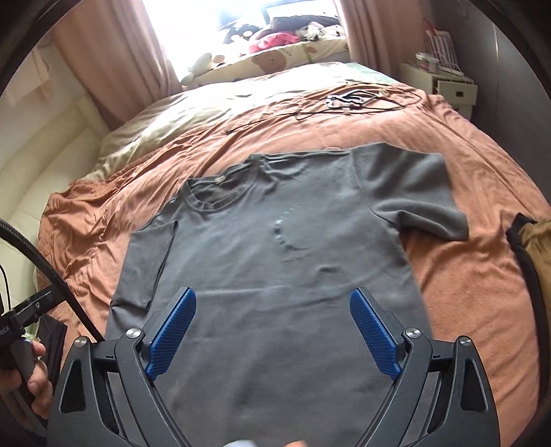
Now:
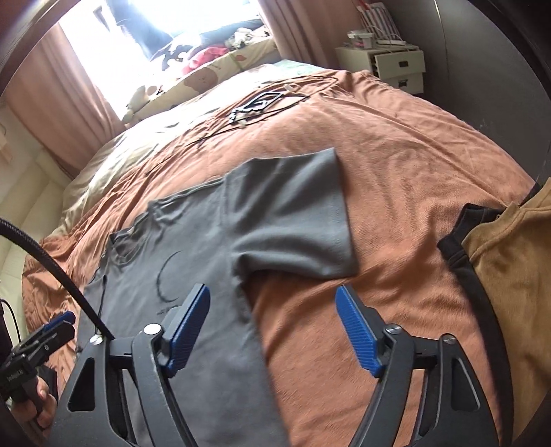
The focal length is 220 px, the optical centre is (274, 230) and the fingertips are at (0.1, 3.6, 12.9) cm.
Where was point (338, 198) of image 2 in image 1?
[446, 189]
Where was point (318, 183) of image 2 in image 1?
[433, 175]
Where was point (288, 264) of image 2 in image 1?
[430, 225]
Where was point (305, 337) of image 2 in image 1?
[443, 278]
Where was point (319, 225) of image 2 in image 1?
[440, 204]
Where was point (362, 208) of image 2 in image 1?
[461, 200]
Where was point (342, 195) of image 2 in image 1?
[448, 188]
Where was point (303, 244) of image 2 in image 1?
[435, 214]
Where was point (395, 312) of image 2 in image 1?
[488, 267]
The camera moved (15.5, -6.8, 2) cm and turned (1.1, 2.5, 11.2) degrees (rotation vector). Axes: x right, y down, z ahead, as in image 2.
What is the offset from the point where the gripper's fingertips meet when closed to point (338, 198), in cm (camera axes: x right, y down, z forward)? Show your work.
Match in image 1: (446, 189)
Lens distortion: too large to triangulate
Estimated depth ~ 24.1 cm
Right of the camera ~ 7.2 cm
Down from the camera ~ -3.7 cm
Offset = (right, down, depth) - fingertips = (7.2, -3.7, 24.1) - (0.1, 3.6, 12.9) = (7.1, -7.3, 11.2) cm
Would the fingertips close on that exact spot? no
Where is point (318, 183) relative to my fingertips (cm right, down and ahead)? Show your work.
Match in image 1: (433, 175)
Lens distortion: too large to triangulate
Estimated depth ~ 25.4 cm
Right of the camera ~ 5.2 cm
Down from the camera ~ -5.7 cm
Offset = (right, down, depth) - fingertips = (5.2, -5.7, 25.4) - (0.1, 3.6, 12.9) = (5.1, -9.3, 12.5) cm
Would the fingertips close on that exact spot? no
